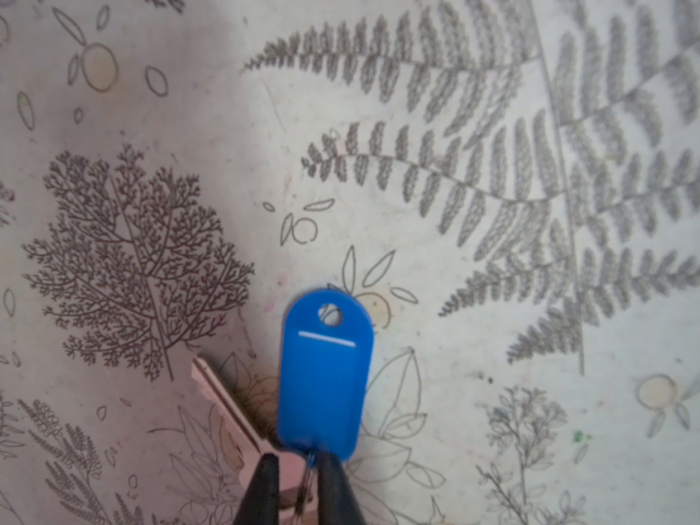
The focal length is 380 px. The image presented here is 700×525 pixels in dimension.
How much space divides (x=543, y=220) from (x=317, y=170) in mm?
49

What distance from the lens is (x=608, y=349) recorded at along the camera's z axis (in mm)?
93

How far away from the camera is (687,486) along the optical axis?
103mm

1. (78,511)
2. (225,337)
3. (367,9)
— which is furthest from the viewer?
(78,511)

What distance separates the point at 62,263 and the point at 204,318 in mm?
41

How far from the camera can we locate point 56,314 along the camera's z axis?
0.315 feet

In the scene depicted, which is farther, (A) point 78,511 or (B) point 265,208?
(A) point 78,511

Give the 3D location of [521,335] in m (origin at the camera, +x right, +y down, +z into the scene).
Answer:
(0.039, 0.016, 0.093)

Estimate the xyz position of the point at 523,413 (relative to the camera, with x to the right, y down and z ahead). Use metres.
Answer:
(0.041, 0.035, 0.099)

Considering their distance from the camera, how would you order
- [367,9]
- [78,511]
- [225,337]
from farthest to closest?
1. [78,511]
2. [225,337]
3. [367,9]

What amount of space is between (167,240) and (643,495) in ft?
0.436

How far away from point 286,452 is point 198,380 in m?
0.030

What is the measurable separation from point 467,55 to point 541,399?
0.075 m

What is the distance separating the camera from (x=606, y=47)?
75 millimetres

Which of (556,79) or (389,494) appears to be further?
(389,494)

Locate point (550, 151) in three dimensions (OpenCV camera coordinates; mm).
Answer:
(39, -21, 81)

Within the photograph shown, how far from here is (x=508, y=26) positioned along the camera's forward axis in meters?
0.074

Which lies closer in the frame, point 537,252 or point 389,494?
point 537,252

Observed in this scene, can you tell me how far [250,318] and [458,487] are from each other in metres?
0.071

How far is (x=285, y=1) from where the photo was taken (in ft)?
0.240

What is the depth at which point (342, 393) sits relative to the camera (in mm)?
96

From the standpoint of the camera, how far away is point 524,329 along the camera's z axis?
0.303ft

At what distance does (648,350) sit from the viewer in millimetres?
93
